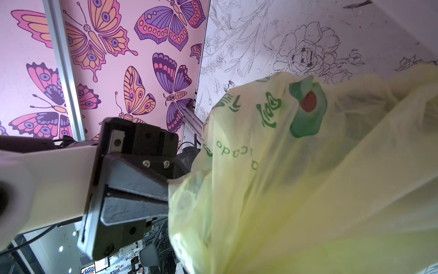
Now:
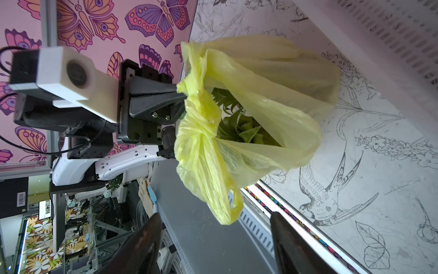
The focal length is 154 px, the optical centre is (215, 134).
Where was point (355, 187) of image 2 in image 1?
out of view
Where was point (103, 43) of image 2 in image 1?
[116, 59]
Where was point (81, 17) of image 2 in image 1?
[91, 37]
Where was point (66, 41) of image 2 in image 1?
[81, 65]
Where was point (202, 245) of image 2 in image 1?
hidden
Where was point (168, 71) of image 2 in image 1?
[185, 76]
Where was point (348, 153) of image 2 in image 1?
out of view
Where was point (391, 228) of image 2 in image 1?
out of view
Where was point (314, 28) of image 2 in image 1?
[387, 17]
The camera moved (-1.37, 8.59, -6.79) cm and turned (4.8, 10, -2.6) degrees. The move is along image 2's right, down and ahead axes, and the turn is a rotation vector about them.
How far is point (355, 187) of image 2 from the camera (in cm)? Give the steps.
Match in image 1: out of view, so can't triangulate
Depth by eye ≈ 26.1 cm
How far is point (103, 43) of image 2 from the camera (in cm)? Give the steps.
Match in image 1: (116, 59)
Lens distortion: small, but non-square pixels can throw off triangulation
Depth by eye ≈ 51.5 cm
